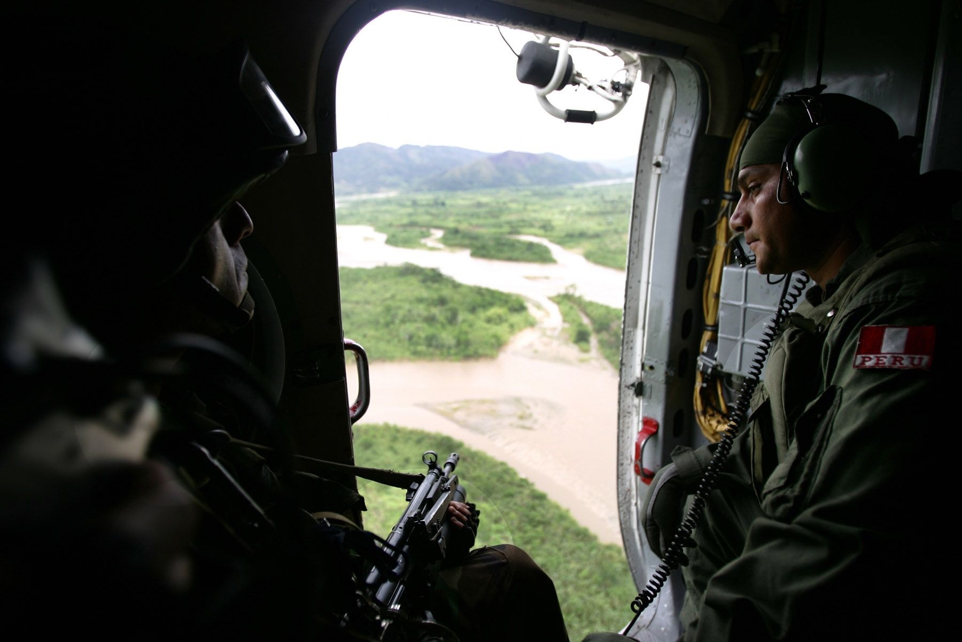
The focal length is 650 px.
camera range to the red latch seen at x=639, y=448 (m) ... 1.374
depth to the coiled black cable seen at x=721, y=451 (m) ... 0.967
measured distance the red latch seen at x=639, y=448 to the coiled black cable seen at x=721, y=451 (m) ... 0.415
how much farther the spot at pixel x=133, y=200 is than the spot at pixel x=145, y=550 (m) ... 0.076
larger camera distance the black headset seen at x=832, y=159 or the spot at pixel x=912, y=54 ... spot at pixel x=912, y=54
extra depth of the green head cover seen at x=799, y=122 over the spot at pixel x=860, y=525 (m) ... 0.189
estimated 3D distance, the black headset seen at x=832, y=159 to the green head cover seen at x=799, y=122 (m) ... 0.096
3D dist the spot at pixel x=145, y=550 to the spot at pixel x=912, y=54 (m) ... 1.174
